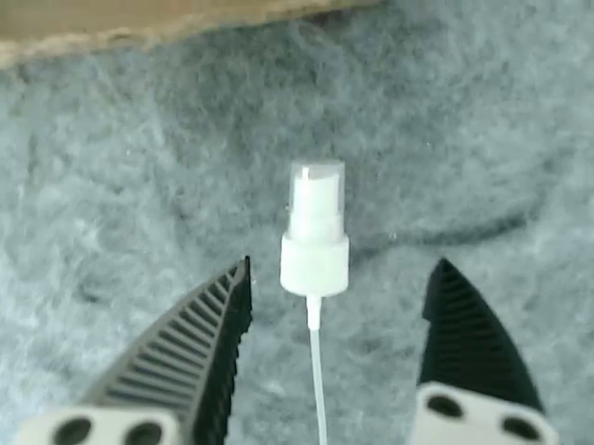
Please report the distance between the lens and pixel (23, 91).
=> 14.5 cm.
Of pixel (129, 410) and pixel (184, 135), which one is farther from the camera?
=> Pixel (184, 135).
Estimate how far from the lens pixel (300, 311) is.
=> 16.7 cm.
depth from camera for pixel (193, 233)
=> 15.8 cm.
How far into the scene is pixel (42, 362), counting from the camera?
=> 17.5 cm.
the depth at pixel (476, 271)?
=> 16.1 cm.
Checking: how far is pixel (300, 311) from pixel (476, 271)?
=> 7.0 cm.
